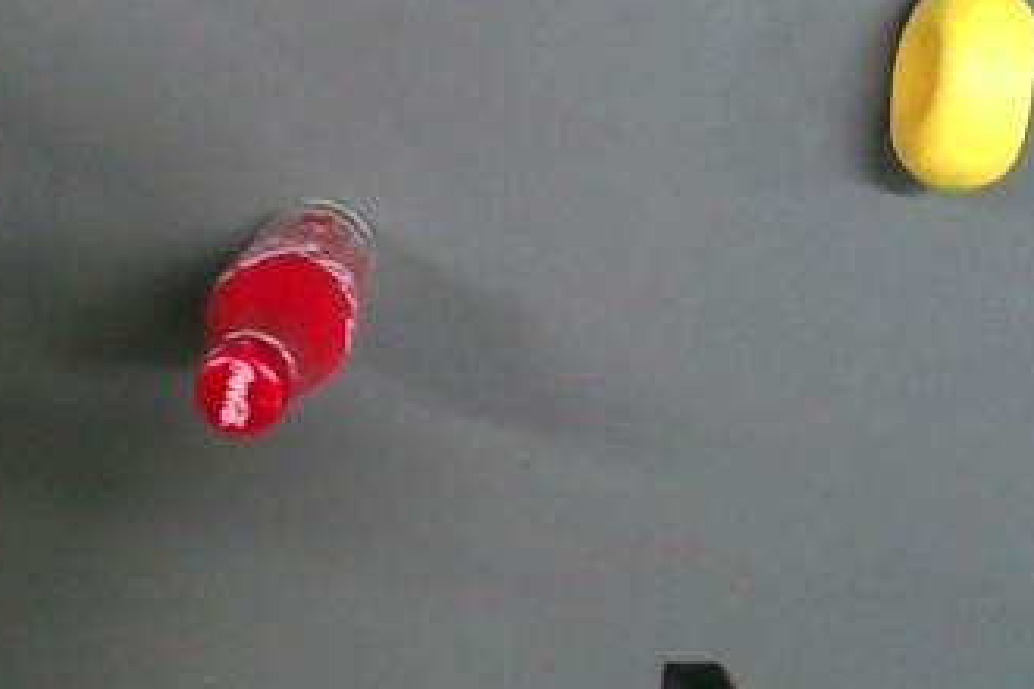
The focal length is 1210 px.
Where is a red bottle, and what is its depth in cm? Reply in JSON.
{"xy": [286, 295], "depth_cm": 40.5}
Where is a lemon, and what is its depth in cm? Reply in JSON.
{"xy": [963, 82], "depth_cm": 46.1}
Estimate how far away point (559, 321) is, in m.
0.538
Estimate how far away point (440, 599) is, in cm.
57.4
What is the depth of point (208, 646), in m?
0.590
